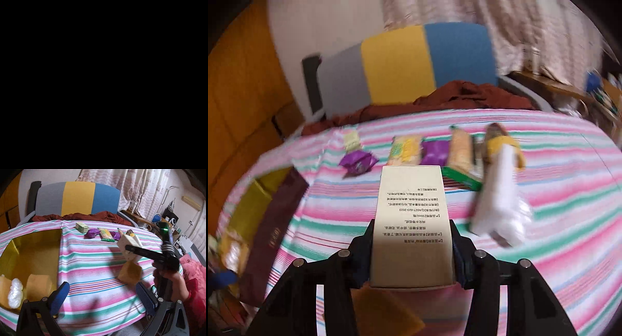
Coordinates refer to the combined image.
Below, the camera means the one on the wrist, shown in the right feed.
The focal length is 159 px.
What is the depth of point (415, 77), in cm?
73.4
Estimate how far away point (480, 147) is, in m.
0.22
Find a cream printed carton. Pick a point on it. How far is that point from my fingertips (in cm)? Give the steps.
Where the fingertips would meet: at (412, 224), depth ~ 12.9 cm
Cream printed carton: at (412, 219), depth ~ 10.2 cm
Forward = object depth - fingertip depth = 10.2 - 12.9 = -2.7 cm
Right of the fingertips ~ 0.0 cm
Down from the fingertips ~ -1.1 cm
Straight-line distance = sqrt(forward**2 + right**2 + down**2) = sqrt((-2.7)**2 + 0.0**2 + (-1.1)**2) = 2.9 cm
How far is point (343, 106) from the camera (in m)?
0.89
